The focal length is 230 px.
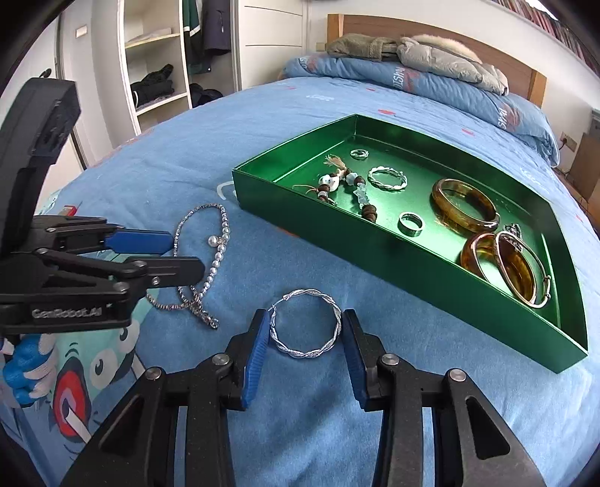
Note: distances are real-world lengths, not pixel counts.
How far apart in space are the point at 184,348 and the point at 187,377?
0.050m

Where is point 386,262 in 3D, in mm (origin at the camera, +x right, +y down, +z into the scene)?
(46, 4, 125)

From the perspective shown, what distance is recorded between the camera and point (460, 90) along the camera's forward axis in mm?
675

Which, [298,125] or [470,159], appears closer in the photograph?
[470,159]

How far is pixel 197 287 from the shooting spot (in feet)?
0.441

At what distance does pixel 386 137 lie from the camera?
267 millimetres

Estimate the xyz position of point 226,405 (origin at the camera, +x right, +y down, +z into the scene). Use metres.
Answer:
(-0.026, 0.049, 0.061)

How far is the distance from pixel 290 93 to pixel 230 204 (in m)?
0.553

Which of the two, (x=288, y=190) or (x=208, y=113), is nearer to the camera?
(x=288, y=190)

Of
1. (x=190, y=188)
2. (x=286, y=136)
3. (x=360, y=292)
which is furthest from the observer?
(x=286, y=136)

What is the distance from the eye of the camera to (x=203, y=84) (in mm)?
1116

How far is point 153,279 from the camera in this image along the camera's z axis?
10.1cm

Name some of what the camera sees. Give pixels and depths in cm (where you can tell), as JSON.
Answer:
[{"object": "twisted silver bangle", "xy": [306, 330]}, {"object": "green tray", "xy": [412, 258], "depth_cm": 11.2}]

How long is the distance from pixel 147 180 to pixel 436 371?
33.6 centimetres

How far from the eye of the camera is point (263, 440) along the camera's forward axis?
80mm

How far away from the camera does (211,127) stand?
13.68 inches

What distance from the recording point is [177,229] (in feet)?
0.546
